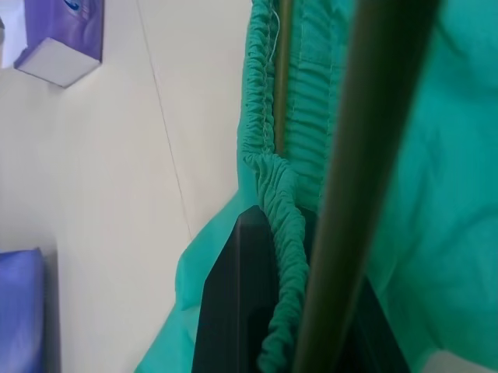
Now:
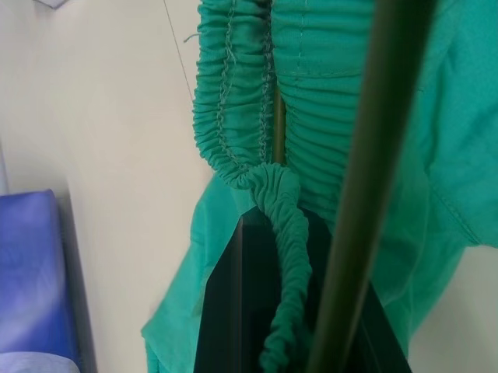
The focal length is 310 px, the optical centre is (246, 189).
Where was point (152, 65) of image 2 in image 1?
[143, 138]
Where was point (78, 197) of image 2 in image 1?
[65, 257]
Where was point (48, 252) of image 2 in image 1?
[28, 313]
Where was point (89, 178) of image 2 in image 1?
[77, 238]
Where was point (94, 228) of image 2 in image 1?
[77, 287]
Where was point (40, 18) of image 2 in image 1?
[51, 94]
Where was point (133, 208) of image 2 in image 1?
[116, 268]
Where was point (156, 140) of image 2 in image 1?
[141, 204]
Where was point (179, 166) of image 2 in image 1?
[160, 228]
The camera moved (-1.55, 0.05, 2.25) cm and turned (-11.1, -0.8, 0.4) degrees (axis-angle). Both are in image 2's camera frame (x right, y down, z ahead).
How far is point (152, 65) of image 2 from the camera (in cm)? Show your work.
Same point in image 1: (143, 138)
Lens distortion: small
With the camera's turn undone = (143, 138) rotated by (11.1, 0.8, -0.4) degrees = (142, 75)
Disparity in x = 142 - 152 = -10 px
Pixels from centre = 142 - 246 = -104 px
Depth = (focal length * move right - pixels from centre * move ahead) / disparity = (310 * (-1.55) - (-104) * 2.25) / (-10) = (-480.5 - (-234)) / (-10) = -246.5 / (-10) = 24.6 cm
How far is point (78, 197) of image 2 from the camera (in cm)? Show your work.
Same point in image 1: (65, 257)
Lens distortion: small
With the camera's turn undone = (65, 257) rotated by (11.1, 0.8, -0.4) degrees = (75, 197)
Disparity in x = 75 - 78 = -3 px, too small to triangulate
Depth ≈ 33.4 cm
